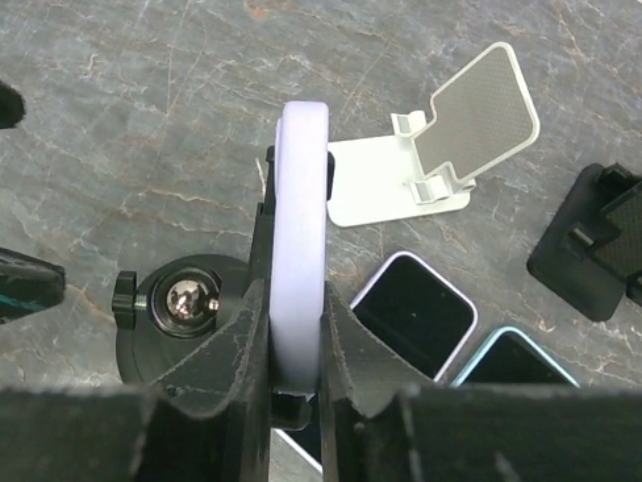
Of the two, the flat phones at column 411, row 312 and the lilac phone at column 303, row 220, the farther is the flat phones.
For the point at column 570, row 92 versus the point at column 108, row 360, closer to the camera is the point at column 108, row 360.
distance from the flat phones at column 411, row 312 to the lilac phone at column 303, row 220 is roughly twenty-five centimetres
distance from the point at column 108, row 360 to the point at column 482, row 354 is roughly twenty-five centimetres
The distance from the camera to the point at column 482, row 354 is thirty-five centimetres.
